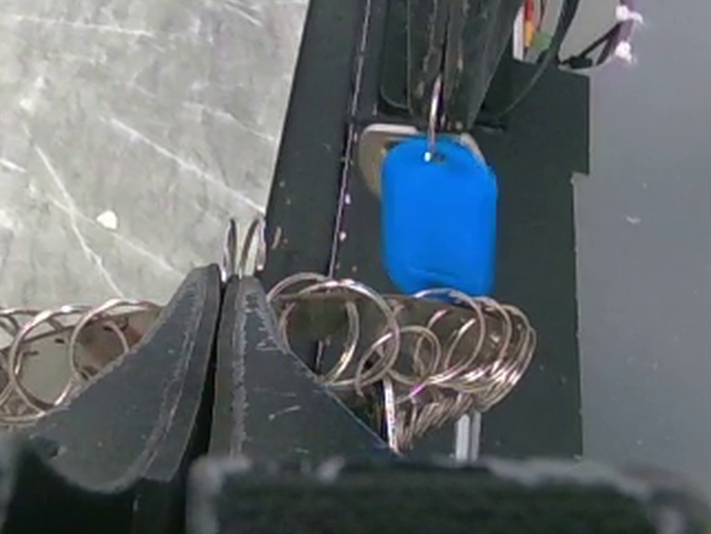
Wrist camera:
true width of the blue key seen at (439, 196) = 0.8 in
